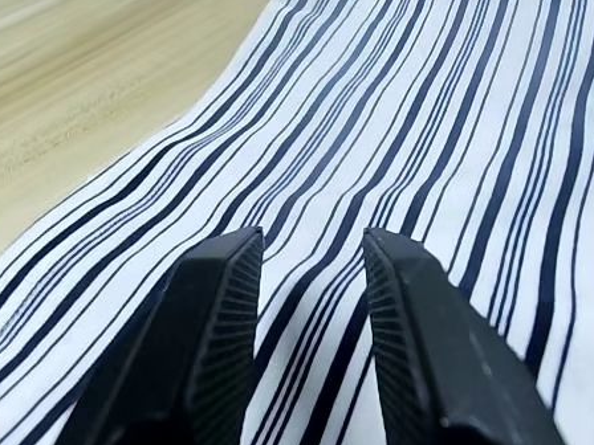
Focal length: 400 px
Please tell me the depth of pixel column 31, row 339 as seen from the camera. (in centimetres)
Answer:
I'd say 12.3 centimetres.
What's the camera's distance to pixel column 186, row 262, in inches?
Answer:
Pixel column 186, row 262 sits about 3.0 inches away.
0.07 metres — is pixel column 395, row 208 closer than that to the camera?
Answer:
No
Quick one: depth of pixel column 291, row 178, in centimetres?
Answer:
15.1 centimetres, roughly.
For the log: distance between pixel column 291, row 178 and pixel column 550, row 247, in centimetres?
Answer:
It comes to 8.9 centimetres.
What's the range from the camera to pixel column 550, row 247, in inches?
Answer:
That's 4.5 inches.
